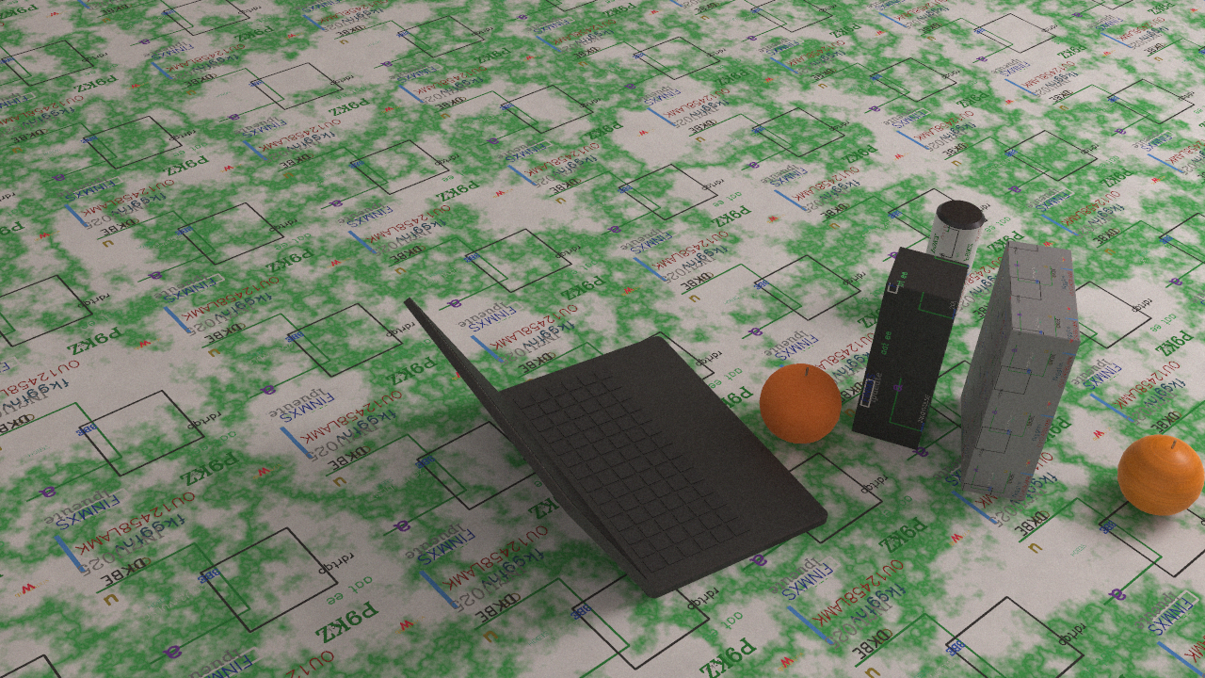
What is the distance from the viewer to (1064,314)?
136.9 centimetres

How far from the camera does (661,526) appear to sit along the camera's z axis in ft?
4.595

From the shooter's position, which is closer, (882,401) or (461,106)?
(882,401)

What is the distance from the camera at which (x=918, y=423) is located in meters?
1.499

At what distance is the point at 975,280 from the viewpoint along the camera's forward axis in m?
1.751

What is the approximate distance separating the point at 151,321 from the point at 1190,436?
1115 mm

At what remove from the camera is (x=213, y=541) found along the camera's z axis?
136.8cm

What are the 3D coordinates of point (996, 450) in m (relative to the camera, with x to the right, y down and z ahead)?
(0.383, 0.108, 1.440)

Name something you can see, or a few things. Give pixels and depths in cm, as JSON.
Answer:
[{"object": "laptop", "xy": [647, 460], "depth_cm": 146.8}]

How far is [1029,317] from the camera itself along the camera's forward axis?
136.2 cm

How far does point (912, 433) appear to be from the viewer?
1.510m

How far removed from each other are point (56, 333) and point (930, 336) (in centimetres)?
90.8

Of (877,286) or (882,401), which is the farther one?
(877,286)

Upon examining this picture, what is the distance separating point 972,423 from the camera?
1.478m

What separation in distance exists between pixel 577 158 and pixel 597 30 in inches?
13.39

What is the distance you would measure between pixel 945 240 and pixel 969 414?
0.702ft

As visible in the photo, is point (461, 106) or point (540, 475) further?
point (461, 106)

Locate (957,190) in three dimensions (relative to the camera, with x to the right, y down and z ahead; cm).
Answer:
(45.4, -18.9, 189.4)
